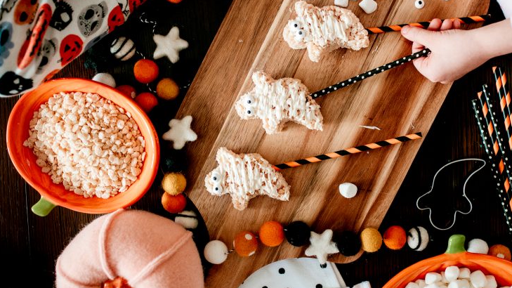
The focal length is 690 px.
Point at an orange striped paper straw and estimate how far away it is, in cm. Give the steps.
Pixel: (349, 150)
Opposite edges: (274, 168), (421, 135)
Size in the image = sqrt((421 - 274)**2 + (168 - 135)**2) = 151 px
Physical size ~ 16.2 cm
Depth = focal length * physical size / size in the image = 690 * 16.2 / 151 = 74.0 cm
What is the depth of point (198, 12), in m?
0.762
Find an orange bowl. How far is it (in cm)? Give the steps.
Pixel: (45, 180)
Opposite edges: (9, 121), (153, 178)
Size in the image = sqrt((153 - 9)**2 + (178 - 121)**2) = 155 px
Physical size ~ 16.1 cm
Depth = focal length * physical size / size in the image = 690 * 16.1 / 155 = 71.7 cm
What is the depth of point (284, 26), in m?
0.741
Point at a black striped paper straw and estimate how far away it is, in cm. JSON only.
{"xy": [508, 174], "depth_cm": 77.5}
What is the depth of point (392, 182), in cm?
75.1
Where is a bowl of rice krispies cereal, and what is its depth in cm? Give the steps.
Pixel: (82, 147)
Opposite edges: (10, 115), (154, 177)
Size in the image = sqrt((154 - 10)**2 + (177 - 115)**2) = 157 px
Physical size ~ 16.2 cm
Depth = focal length * physical size / size in the image = 690 * 16.2 / 157 = 71.2 cm
